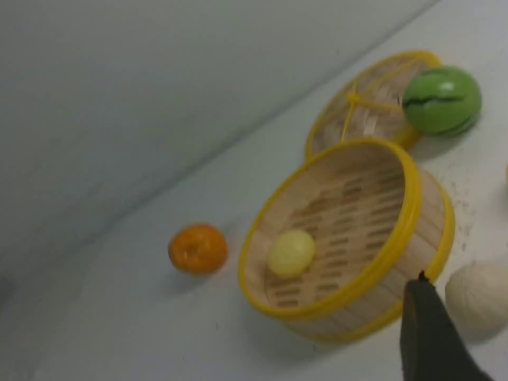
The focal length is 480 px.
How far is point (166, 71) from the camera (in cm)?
82.8
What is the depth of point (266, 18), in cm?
75.0
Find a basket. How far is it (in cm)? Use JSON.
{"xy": [370, 204], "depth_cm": 48.7}
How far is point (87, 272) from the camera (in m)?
1.136
